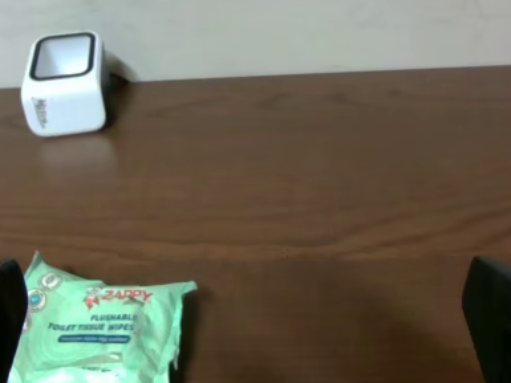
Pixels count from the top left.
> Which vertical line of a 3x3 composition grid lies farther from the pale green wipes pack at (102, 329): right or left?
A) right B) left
A)
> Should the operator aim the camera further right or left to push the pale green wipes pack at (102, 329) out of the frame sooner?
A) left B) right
B)
